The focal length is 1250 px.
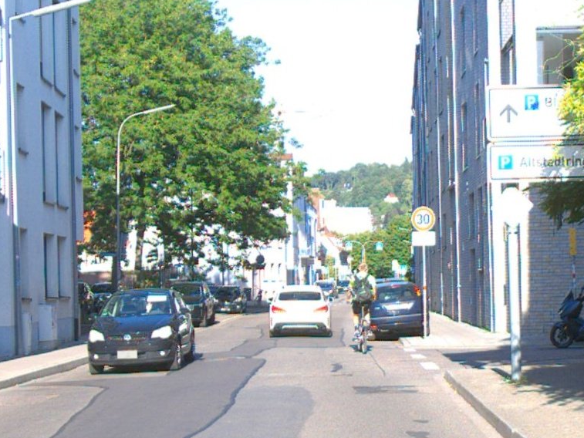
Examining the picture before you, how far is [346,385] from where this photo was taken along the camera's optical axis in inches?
731

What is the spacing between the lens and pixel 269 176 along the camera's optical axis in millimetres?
62878

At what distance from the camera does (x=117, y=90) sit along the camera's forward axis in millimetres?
56675

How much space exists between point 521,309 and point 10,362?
1220 cm

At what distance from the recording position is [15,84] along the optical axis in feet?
92.5

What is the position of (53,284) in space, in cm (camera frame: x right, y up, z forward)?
(-615, -160, 3229)

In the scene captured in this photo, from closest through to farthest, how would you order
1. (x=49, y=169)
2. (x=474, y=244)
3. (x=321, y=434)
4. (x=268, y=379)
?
(x=321, y=434) < (x=268, y=379) < (x=49, y=169) < (x=474, y=244)

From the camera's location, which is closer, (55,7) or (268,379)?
(268,379)

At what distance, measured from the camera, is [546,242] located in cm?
2973

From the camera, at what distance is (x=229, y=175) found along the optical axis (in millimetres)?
56359

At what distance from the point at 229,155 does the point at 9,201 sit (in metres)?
28.9

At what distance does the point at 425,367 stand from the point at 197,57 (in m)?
38.5

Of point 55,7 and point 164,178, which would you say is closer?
point 55,7

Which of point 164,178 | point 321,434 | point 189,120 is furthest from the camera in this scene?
point 164,178

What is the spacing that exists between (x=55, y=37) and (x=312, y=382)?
1789cm

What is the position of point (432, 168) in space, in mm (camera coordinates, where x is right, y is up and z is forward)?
(6162, 2115, 54522)

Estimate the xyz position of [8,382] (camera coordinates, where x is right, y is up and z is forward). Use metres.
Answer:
(-4.75, -2.62, 21.00)

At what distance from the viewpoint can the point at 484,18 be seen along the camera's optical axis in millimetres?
33538

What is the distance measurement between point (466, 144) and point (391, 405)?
25.3 metres

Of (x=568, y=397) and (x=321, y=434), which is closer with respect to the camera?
(x=321, y=434)

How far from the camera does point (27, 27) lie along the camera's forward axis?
29.9 meters

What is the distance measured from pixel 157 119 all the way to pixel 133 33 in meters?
4.45

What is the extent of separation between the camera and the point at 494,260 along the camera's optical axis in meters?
32.7
